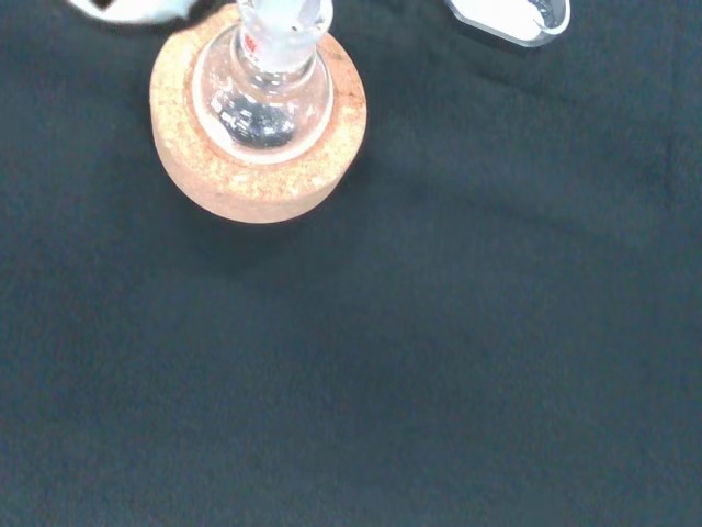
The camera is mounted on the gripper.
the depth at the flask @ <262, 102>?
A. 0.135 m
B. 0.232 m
B. 0.232 m
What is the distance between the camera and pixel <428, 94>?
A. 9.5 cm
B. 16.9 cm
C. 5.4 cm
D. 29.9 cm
D. 29.9 cm
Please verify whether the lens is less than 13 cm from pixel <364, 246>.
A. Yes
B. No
B. No
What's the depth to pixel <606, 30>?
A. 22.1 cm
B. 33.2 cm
B. 33.2 cm
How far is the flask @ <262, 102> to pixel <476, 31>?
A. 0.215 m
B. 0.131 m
B. 0.131 m
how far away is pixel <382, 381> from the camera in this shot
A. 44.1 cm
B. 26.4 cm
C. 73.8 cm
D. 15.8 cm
B. 26.4 cm
